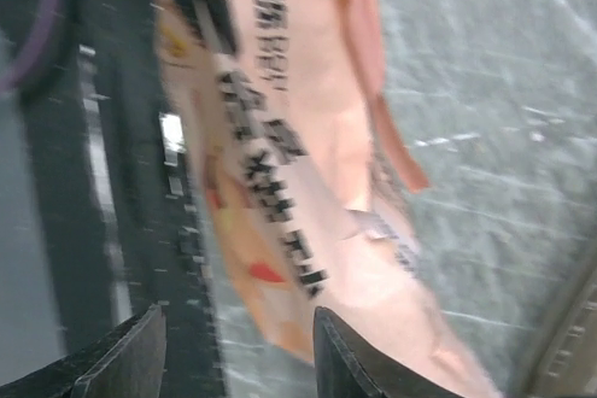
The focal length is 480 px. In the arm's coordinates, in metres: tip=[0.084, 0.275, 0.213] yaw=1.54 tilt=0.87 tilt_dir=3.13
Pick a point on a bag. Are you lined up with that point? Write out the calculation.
Bag: at (275, 152)
Where the gripper would land if lowered vertically: (250, 295)
Gap right in the image: about 0.012 m
Gap up in the image: about 0.057 m
Image right, in the arm's axes = (cos(yaw), sin(yaw)) = (cos(1.54), sin(1.54)) = (0.031, 1.000)
Image up, in the arm's axes = (-sin(yaw), cos(yaw)) = (-1.000, 0.031)
Move = gap right * image right + gap up * image up = 0.012 * (0.031, 1.000) + 0.057 * (-1.000, 0.031) = (-0.057, 0.014) m
Target = tip + move = (0.084, 0.275) + (-0.057, 0.014) = (0.027, 0.289) m
Length of the move = sqrt((-0.057)^2 + 0.014^2) = 0.059 m
Lined up (within 0.02 m)? 0.059 >= 0.02, so no
